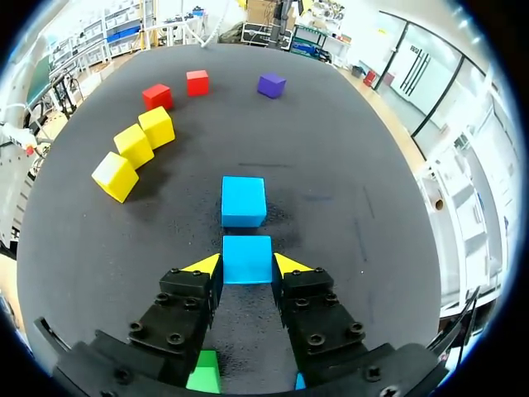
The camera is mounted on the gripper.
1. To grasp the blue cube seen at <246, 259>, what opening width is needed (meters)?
~0.03 m
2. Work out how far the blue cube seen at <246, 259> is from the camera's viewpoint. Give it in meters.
~0.10 m
